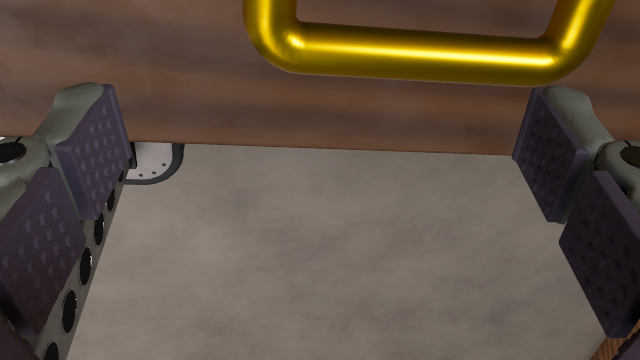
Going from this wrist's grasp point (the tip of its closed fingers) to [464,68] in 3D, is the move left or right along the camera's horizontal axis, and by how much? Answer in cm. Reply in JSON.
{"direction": "right", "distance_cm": 5.0}

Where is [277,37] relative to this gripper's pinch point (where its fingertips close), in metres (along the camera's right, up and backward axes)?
(-0.015, 0.030, -0.029)

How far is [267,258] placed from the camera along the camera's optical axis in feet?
5.475

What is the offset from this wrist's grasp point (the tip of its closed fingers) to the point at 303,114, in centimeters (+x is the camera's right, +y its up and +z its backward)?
(-1.2, 2.9, -21.5)

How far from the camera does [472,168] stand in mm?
1524

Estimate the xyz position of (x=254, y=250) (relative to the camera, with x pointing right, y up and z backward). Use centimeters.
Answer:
(-20.9, -22.5, -164.1)

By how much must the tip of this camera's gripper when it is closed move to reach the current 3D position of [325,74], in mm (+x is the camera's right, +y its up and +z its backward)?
(1, 21, -43)

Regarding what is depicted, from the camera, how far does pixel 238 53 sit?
322mm

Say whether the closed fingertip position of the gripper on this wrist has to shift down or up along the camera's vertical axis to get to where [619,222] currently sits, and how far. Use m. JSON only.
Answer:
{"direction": "down", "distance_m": 0.024}

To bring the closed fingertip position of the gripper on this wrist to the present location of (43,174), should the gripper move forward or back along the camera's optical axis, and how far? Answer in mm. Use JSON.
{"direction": "back", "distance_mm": 36}

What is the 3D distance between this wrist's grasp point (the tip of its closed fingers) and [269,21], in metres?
0.046

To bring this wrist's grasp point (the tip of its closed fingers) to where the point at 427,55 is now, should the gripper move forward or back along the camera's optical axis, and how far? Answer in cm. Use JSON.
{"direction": "forward", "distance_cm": 3.9}

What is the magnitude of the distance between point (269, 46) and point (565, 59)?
0.105 m

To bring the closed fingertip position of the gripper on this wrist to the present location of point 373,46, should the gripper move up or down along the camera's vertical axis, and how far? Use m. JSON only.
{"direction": "up", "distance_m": 0.029}

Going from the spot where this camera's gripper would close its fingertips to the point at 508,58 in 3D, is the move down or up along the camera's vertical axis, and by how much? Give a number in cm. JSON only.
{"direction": "up", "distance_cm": 2.7}

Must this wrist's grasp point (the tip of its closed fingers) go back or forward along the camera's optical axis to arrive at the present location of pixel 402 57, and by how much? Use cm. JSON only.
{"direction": "forward", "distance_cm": 3.8}

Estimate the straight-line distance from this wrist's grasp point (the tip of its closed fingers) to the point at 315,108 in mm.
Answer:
215

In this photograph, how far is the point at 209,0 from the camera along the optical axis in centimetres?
30.1
